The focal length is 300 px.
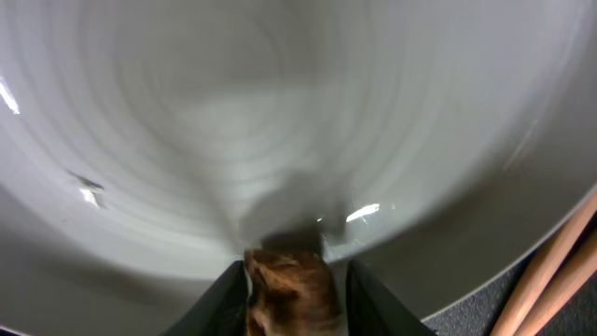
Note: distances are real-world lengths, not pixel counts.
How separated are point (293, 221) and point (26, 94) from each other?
0.254 feet

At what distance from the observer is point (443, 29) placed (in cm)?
7.0

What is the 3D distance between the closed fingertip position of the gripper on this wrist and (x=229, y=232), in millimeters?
26

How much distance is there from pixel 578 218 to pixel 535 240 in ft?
0.105

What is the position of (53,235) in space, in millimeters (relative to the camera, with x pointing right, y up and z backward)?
(-77, -21, -94)

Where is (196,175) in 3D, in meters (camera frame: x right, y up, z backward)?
(-0.030, -0.002, -0.088)

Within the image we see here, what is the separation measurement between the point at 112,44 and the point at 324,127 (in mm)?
54

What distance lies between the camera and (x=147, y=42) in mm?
70

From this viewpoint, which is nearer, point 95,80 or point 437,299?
point 95,80

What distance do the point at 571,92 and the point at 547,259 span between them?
66 millimetres

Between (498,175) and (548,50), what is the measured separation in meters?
0.035

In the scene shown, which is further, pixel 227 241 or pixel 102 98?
pixel 227 241

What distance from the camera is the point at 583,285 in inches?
4.93

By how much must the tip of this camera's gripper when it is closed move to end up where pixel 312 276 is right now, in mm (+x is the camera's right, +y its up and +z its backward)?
(4, 2, 7)

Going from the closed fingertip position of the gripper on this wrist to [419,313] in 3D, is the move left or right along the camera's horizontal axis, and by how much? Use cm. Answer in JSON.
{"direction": "right", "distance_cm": 3.9}

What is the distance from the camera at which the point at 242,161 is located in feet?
0.283

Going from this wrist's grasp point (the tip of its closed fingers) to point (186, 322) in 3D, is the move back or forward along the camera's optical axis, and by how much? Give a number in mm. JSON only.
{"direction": "back", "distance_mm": 36}

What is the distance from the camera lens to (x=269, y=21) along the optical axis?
0.069 metres

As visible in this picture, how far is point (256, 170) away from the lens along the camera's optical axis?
88 mm

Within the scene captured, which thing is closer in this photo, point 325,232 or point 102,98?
point 102,98

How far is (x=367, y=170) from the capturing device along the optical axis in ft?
0.293

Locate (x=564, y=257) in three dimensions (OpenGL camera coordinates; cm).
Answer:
(9.4, -3.1, -10.6)

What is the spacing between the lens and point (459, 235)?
0.311ft

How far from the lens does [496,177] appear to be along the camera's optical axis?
90mm
